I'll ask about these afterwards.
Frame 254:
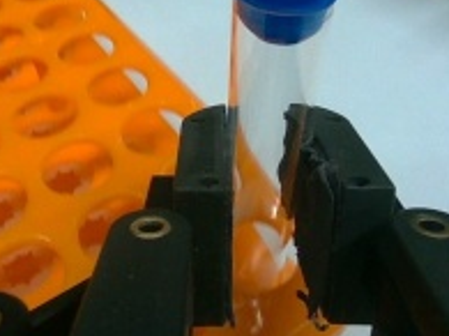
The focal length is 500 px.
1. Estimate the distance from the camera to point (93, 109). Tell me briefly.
In camera coordinates, point (93, 109) has a depth of 139 mm.
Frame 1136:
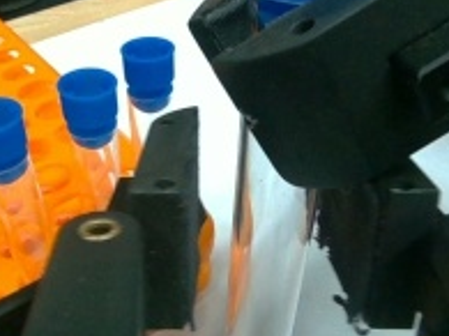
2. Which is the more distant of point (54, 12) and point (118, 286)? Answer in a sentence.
When point (54, 12) and point (118, 286) are compared by camera distance, the farther is point (54, 12).
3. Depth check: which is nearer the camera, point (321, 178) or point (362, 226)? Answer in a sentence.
Of point (321, 178) and point (362, 226), the one in front from the camera's view is point (321, 178).
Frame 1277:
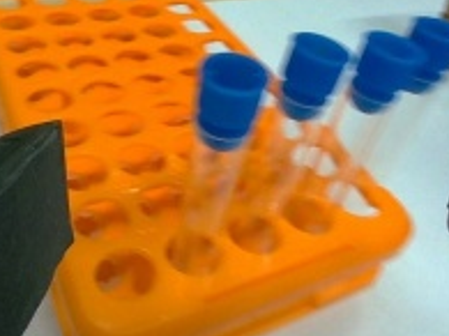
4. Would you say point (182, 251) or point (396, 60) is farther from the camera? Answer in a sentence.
Checking point (182, 251) against point (396, 60), the farther from the camera turns out to be point (182, 251).
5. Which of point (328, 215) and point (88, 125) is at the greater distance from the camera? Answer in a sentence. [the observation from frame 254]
Comparing point (328, 215) with point (88, 125), the object at greater depth is point (88, 125).
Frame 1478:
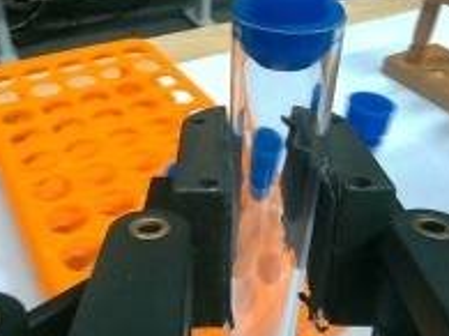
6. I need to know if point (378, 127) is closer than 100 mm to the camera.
No
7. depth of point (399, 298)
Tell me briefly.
The distance from the camera to point (399, 298) is 62 mm.
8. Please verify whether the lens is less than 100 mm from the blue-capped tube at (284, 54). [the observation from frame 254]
Yes
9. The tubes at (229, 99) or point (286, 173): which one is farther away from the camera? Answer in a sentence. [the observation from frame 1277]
Ranking the tubes at (229, 99) and point (286, 173) by depth, the farther comes out as point (286, 173).
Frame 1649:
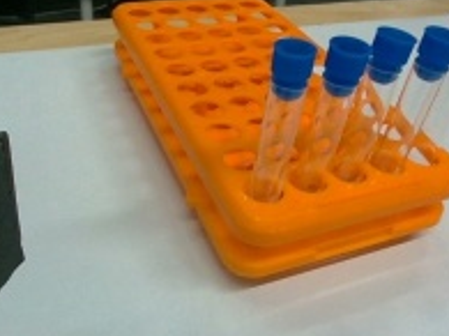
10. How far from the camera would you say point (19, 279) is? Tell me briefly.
Point (19, 279) is at a depth of 230 mm.
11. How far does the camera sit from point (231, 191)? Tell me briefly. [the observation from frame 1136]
The camera's distance to point (231, 191) comes out to 271 mm.
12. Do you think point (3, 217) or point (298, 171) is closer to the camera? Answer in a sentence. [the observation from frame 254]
Point (3, 217) and point (298, 171) differ in depth, and the closer of them is point (298, 171).
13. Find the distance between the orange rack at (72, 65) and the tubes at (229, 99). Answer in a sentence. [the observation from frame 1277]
The actual distance between the orange rack at (72, 65) and the tubes at (229, 99) is close to 144 mm.
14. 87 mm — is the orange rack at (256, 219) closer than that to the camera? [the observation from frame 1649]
No
